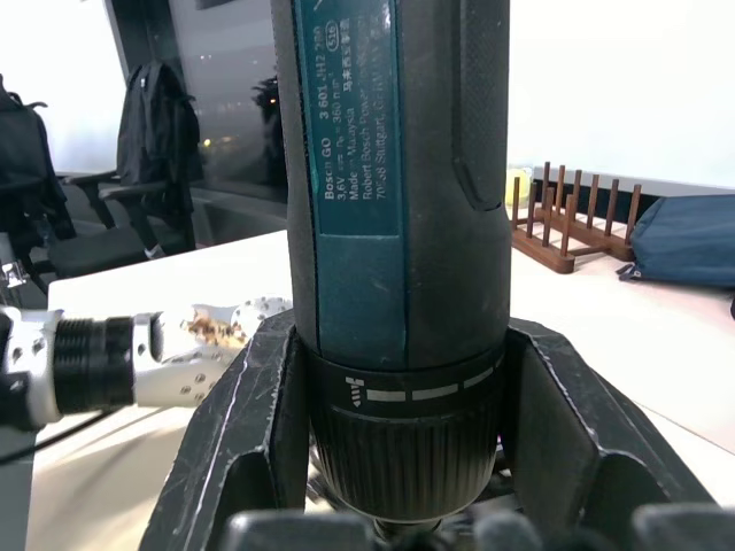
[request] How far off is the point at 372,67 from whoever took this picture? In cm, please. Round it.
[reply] 6
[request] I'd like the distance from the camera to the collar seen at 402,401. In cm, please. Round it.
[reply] 7
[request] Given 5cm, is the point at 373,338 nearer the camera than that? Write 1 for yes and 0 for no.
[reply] 0
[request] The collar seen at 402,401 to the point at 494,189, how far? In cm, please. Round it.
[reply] 4
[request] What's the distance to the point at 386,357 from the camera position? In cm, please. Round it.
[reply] 7
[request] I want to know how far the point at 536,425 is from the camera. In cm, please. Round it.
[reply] 7
